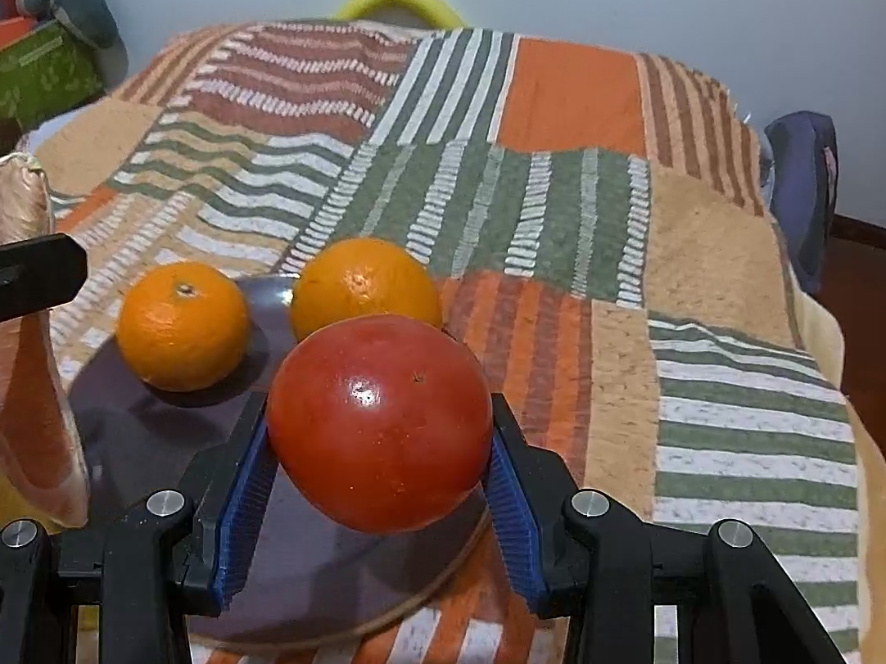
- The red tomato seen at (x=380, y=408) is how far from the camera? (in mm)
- 88 mm
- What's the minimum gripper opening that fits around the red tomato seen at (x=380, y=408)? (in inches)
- 2 in
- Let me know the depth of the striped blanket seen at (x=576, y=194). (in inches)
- 12 in
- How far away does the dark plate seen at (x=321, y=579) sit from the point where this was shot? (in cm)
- 16 cm
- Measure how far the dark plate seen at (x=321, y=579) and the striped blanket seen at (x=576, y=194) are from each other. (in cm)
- 26 cm
